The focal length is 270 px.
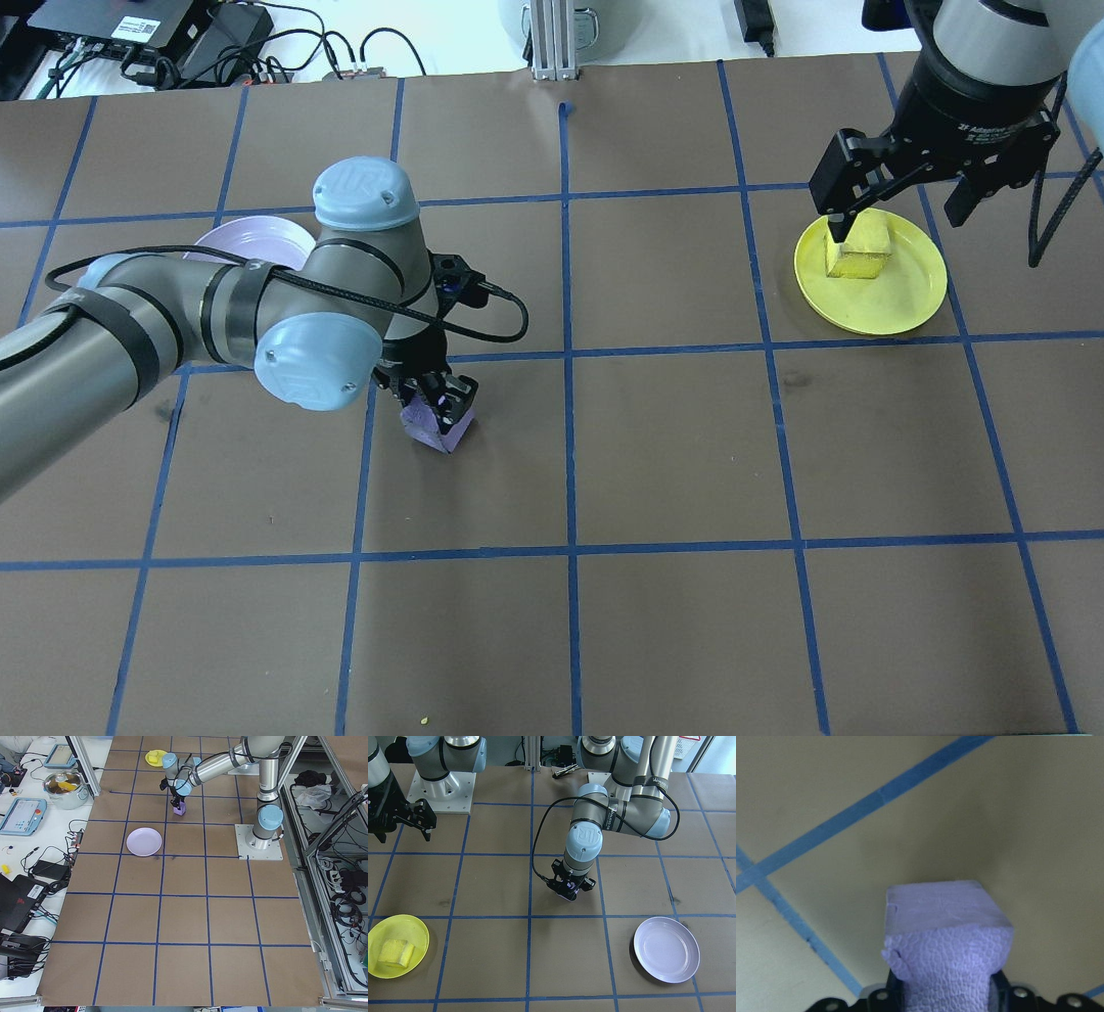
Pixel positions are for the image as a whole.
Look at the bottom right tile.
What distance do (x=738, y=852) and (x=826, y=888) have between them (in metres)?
0.058

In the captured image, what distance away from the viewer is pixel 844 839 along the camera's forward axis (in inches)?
6.69

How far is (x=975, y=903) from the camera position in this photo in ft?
0.456

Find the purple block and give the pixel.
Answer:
(945, 952)

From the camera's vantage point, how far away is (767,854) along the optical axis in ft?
0.553

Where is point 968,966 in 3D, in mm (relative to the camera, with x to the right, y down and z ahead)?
(20, 43, 120)

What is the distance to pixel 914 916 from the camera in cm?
12.8

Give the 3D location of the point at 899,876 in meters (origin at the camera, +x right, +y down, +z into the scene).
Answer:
(-0.017, 0.003, 0.182)

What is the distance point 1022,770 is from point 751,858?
0.590 ft

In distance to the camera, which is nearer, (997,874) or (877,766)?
(877,766)

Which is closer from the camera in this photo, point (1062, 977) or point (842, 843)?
point (842, 843)

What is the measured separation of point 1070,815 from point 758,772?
0.646 feet

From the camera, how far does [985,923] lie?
0.391 feet

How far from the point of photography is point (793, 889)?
0.178 metres

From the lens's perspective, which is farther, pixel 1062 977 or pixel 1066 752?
pixel 1062 977

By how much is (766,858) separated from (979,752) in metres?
0.148

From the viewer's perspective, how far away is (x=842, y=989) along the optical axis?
211 millimetres

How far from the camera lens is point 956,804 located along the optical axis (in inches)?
6.64
